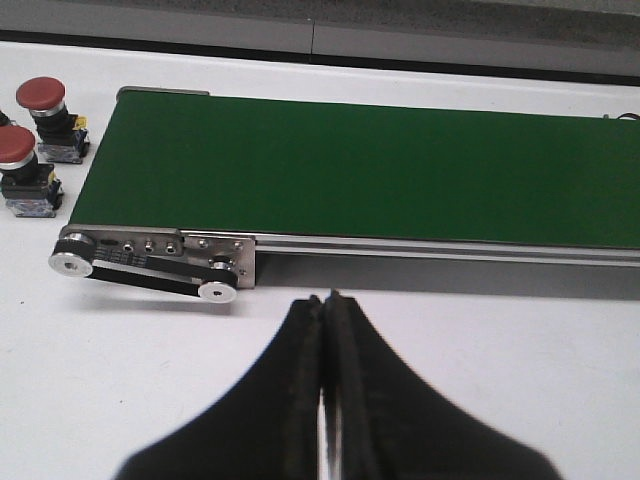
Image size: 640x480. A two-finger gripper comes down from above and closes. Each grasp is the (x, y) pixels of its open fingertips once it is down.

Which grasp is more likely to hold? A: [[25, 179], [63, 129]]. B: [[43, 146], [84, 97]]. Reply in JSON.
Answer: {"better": "B", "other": "finger_hits_object"}

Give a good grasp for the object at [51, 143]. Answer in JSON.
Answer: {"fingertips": [[15, 128], [87, 108]]}

